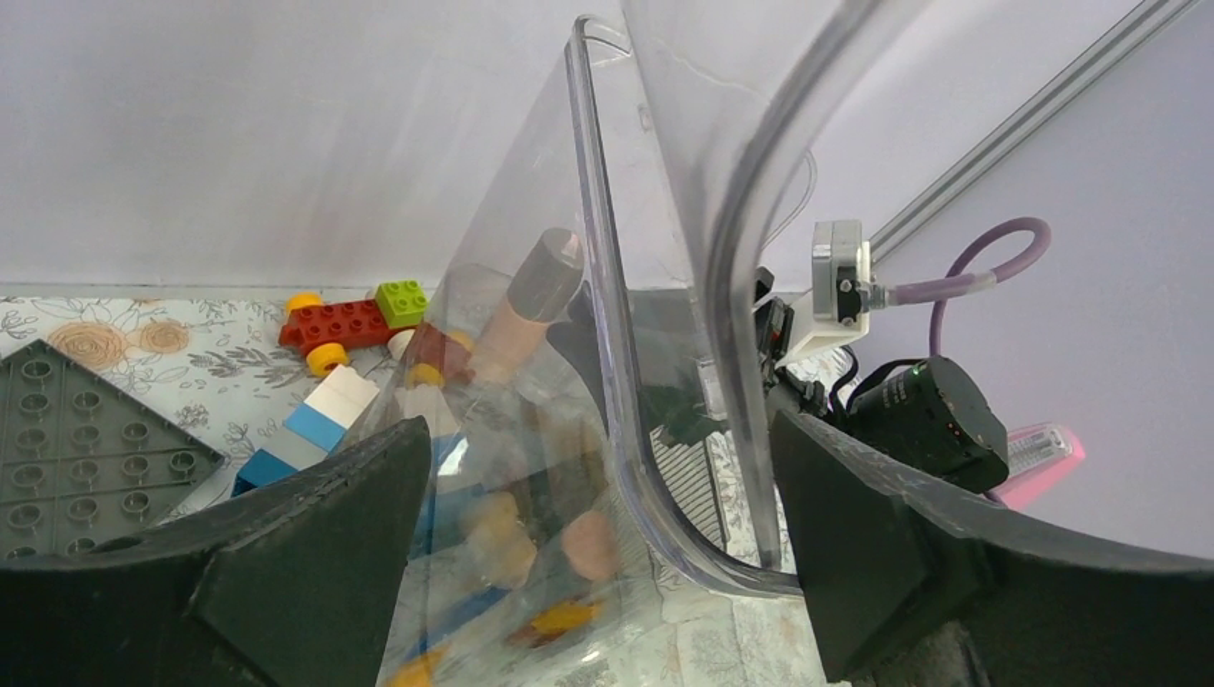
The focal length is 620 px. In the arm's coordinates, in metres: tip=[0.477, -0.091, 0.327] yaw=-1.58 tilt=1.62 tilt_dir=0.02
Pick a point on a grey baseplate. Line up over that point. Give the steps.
Grey baseplate: at (86, 444)
Where the gripper would land: below the image
Offset right in the image ≈ -0.175 m
Offset up in the image ≈ 0.111 m
Image right, in the arm's axes = (cos(yaw), sin(yaw)) = (cos(-1.58), sin(-1.58)) = (-0.009, -1.000)
Image up, in the arm's axes = (-sin(yaw), cos(yaw)) = (1.000, -0.009)
Move = offset right × image right + offset up × image up = -0.175 × (-0.009, -1.000) + 0.111 × (1.000, -0.009) = (0.113, 0.174) m
Goal = tip + move = (0.477, -0.091) + (0.113, 0.174) = (0.590, 0.083) m
Length of the move = √(0.113² + 0.174²) = 0.207 m
Lined up before moving (within 0.02 m)? 0.207 ≥ 0.02, so no
